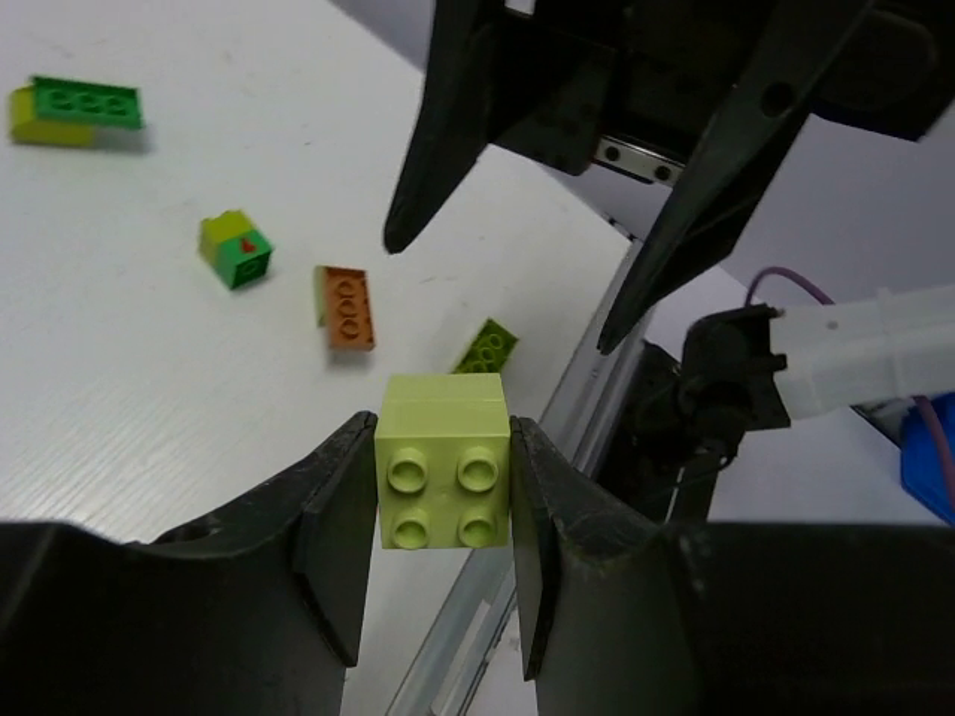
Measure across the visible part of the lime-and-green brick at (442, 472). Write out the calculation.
Physical size ≈ 4.6 cm
Opposite edges: (442, 375), (442, 546)
Size in pixels = 546 − 375 = 171 px
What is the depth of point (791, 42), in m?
0.15
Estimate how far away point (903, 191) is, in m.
0.56
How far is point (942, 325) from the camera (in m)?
0.33
